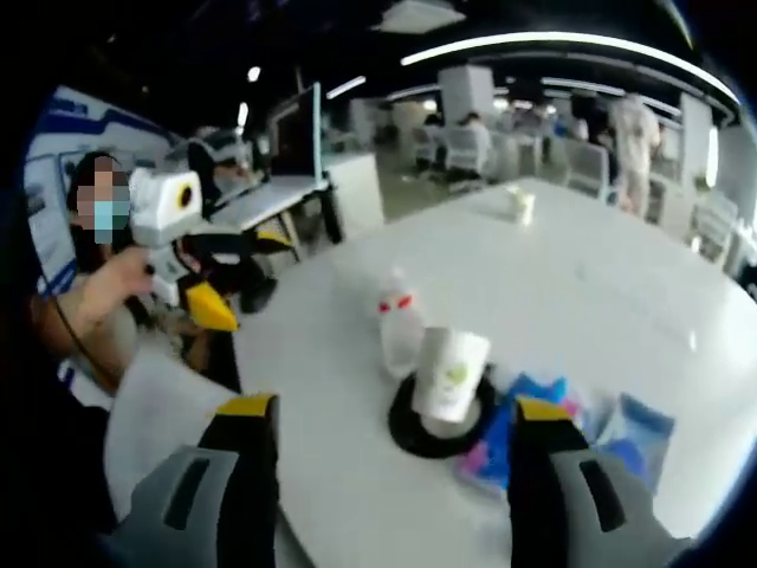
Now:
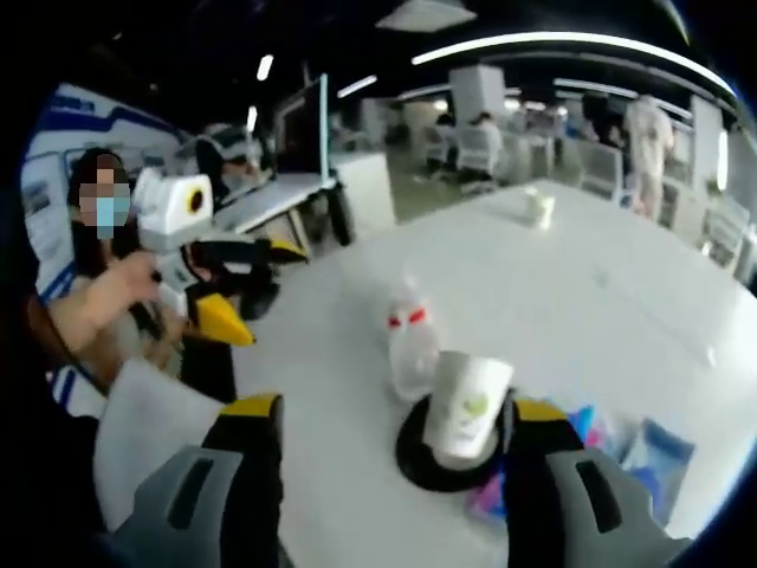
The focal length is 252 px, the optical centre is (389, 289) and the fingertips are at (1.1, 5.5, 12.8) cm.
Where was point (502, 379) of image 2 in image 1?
[480, 351]
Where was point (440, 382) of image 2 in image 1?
[425, 356]
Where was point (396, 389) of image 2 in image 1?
[388, 370]
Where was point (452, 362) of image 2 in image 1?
[434, 337]
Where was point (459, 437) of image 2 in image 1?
[443, 402]
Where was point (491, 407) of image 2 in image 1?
[471, 376]
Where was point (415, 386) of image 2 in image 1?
[404, 364]
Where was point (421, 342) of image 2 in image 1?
[408, 324]
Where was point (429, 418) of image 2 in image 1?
[416, 388]
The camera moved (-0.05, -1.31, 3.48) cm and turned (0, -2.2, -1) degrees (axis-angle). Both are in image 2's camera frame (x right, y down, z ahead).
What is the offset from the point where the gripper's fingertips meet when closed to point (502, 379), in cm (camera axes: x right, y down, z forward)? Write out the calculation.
Match in image 1: (480, 351)
Lens distortion: too large to triangulate
Estimated depth ≈ 17.4 cm
Right of the camera ≈ 8.8 cm
Down from the camera ≈ 7.1 cm
From the fingertips = (right, down, depth) - fingertips = (8.8, 7.1, 17.4) - (1.1, 5.5, 12.8) = (7.7, 1.6, 4.6) cm
Between the fingers? no
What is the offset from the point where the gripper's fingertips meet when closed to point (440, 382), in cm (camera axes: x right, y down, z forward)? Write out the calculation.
Match in image 1: (425, 356)
Lens distortion: too large to triangulate
Estimated depth ≈ 19.0 cm
Right of the camera ≈ 4.1 cm
Down from the camera ≈ 7.5 cm
From the fingertips = (right, down, depth) - fingertips = (4.1, 7.5, 19.0) - (1.1, 5.5, 12.8) = (3.0, 2.0, 6.2) cm
Between the fingers? no
